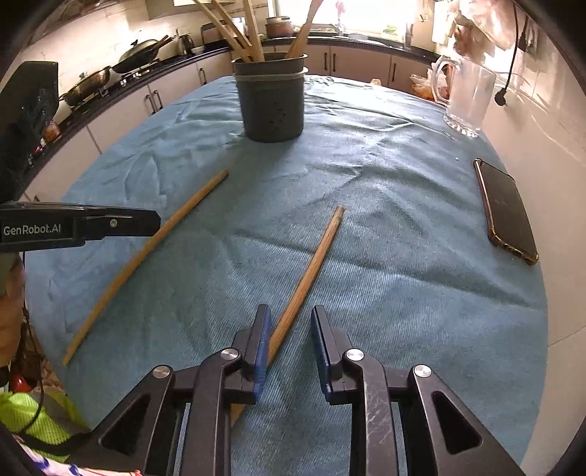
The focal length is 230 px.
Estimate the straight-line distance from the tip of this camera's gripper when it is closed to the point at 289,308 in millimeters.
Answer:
5

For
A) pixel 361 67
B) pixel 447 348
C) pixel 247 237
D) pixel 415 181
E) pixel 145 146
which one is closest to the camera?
pixel 447 348

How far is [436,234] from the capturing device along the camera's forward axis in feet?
0.525

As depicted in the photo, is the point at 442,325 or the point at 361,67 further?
the point at 361,67

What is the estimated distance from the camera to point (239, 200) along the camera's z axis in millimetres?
190

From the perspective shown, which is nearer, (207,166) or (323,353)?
(323,353)

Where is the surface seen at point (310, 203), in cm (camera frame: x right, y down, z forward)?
(1.8, -4.2, 18.4)

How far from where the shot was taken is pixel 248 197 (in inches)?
7.54

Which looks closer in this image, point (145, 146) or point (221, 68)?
point (145, 146)

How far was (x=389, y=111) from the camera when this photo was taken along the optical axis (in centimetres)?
29.7

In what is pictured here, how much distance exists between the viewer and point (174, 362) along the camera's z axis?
11.7 centimetres

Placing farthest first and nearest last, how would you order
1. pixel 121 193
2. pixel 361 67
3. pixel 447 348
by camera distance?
pixel 361 67 > pixel 121 193 > pixel 447 348

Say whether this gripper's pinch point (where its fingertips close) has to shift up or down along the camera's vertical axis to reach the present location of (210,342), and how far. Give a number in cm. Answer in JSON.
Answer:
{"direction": "down", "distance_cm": 1.9}

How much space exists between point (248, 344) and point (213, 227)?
0.114 m

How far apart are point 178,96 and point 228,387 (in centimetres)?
143.9

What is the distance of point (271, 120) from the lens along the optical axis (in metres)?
0.215

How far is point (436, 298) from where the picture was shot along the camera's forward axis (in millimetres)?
130

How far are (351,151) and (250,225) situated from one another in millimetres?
144

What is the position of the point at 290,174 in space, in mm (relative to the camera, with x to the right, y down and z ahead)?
(1, -74, 205)

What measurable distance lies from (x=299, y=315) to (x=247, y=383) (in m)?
0.067

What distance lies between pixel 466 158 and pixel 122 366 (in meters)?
0.448

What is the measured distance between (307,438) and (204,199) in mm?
203

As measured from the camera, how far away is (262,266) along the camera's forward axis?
0.154 meters

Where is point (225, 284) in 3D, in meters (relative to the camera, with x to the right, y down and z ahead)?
(-0.043, 0.021, 0.147)

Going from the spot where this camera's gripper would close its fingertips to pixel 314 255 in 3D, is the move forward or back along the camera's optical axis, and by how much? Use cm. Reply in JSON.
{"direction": "forward", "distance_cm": 2.6}

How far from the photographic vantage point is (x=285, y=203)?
0.184 meters

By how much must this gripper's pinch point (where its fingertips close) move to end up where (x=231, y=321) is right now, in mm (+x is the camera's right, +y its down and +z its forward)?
(-37, 6, 3)
